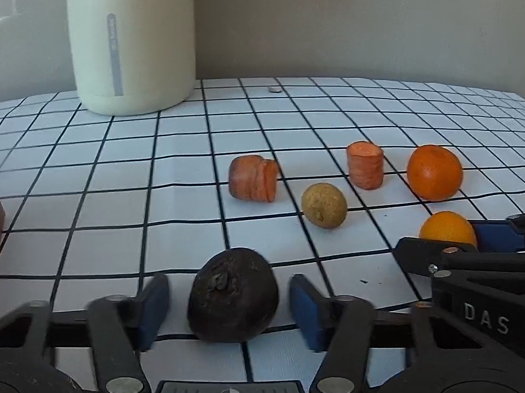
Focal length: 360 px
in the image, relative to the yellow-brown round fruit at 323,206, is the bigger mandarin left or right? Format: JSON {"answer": "right"}
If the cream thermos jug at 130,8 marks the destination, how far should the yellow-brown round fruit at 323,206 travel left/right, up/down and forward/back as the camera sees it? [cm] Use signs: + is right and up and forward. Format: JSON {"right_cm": -14.3, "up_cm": 17.5, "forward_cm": 8.3}
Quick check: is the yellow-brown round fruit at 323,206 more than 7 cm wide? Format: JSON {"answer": false}
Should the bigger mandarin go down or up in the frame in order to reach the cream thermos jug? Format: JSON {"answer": "up"}
